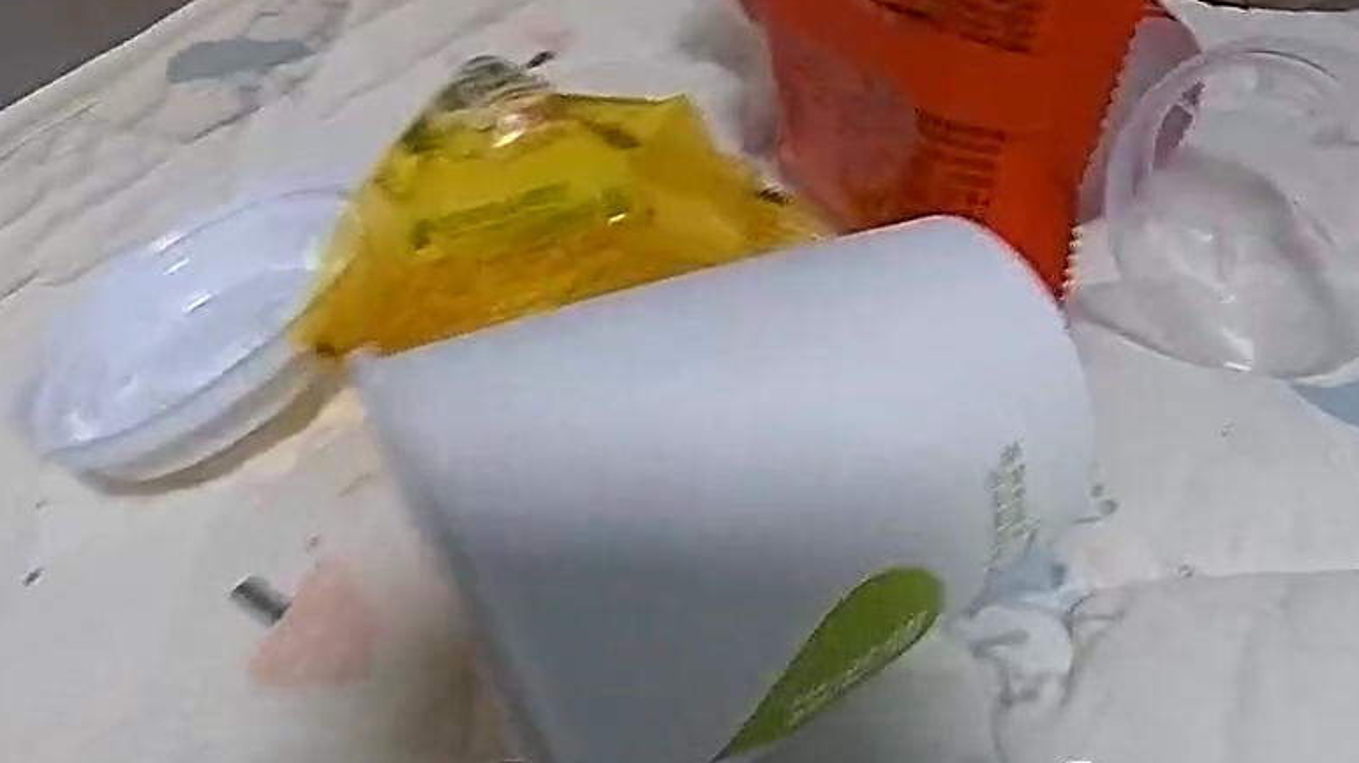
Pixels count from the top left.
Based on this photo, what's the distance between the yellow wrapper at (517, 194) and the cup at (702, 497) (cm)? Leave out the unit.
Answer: 9.3
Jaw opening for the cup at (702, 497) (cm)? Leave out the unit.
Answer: 5.5
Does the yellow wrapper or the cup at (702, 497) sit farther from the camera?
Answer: yellow wrapper
